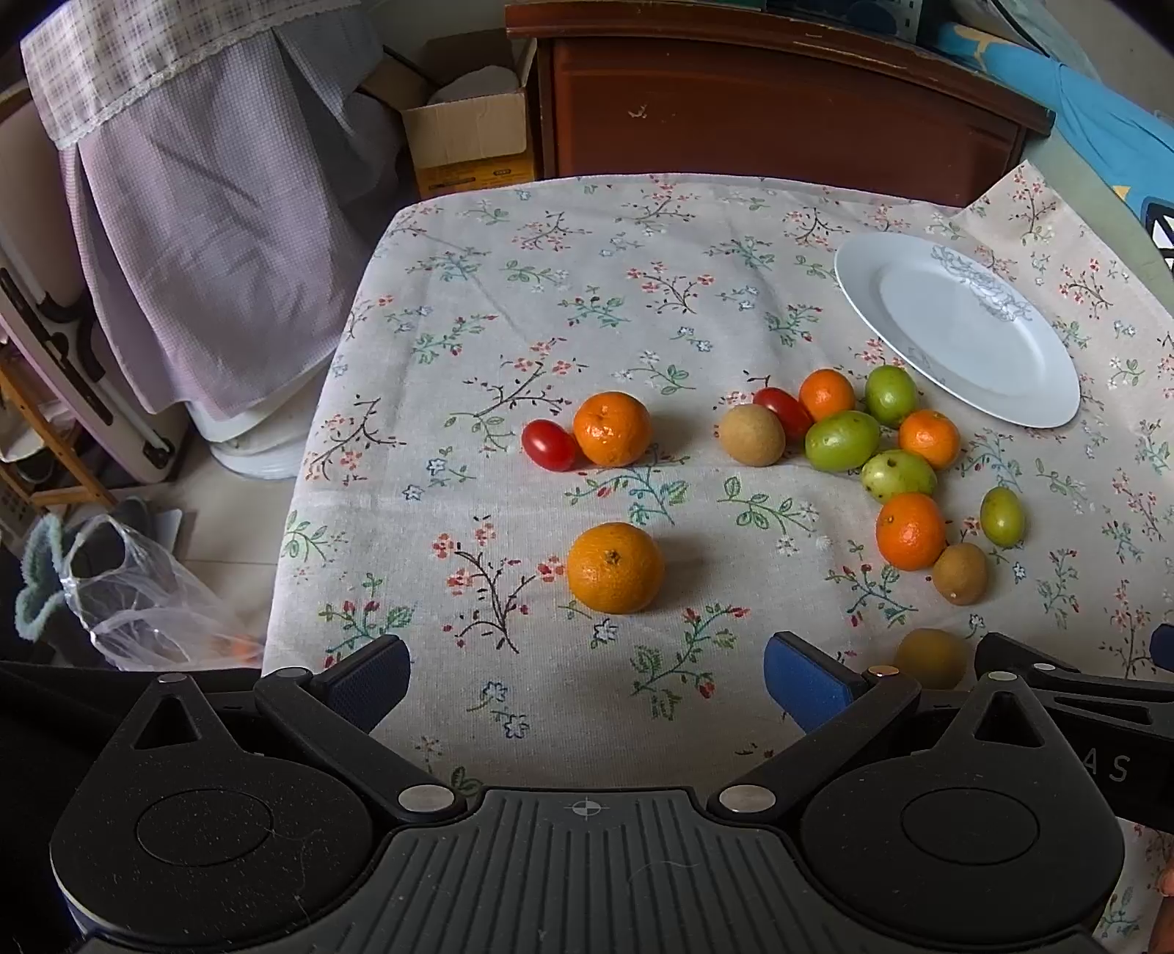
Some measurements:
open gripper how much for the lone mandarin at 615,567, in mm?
about 35 mm
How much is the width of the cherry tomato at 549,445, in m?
about 0.019 m
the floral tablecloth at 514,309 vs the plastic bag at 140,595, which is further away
the plastic bag
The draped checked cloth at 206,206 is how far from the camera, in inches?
about 14.3 in
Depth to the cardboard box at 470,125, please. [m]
about 0.442 m
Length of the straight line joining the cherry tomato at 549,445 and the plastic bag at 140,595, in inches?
about 19.4 in
